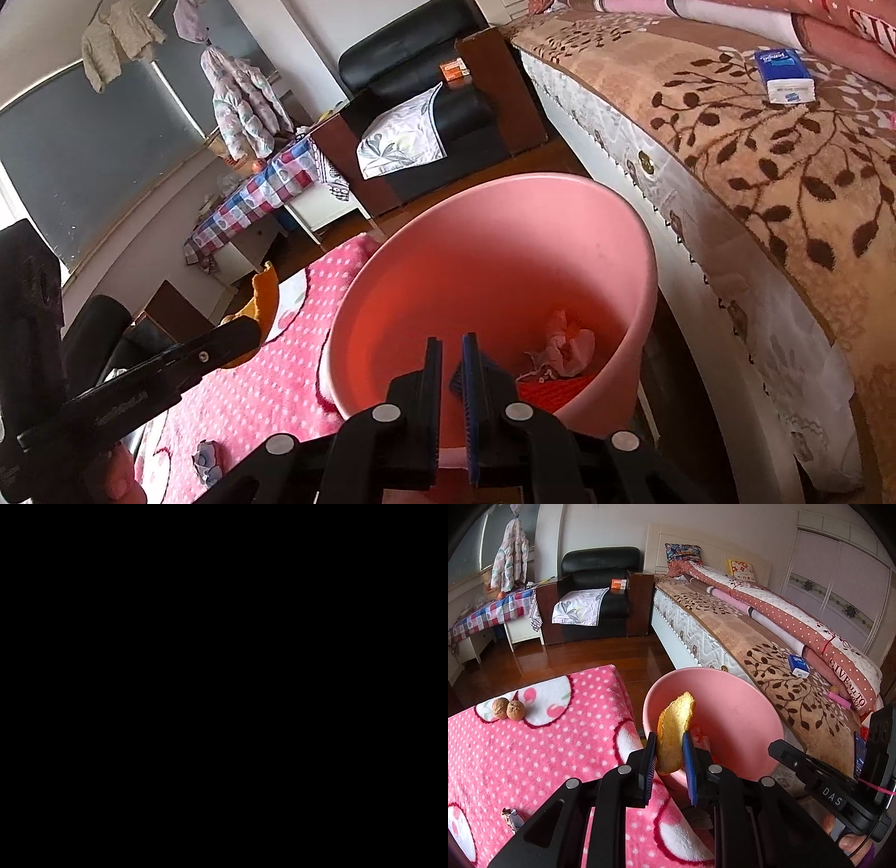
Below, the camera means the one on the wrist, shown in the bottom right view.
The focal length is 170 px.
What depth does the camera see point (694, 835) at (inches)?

Maybe 5.7 inches.

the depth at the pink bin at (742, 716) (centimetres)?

Approximately 33.1 centimetres.

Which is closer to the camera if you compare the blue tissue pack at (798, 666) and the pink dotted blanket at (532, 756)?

The pink dotted blanket, I think.

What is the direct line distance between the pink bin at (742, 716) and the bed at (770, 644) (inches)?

The distance is about 13.3 inches.

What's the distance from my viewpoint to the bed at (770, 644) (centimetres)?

50.1 centimetres, roughly.

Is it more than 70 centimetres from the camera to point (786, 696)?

No.

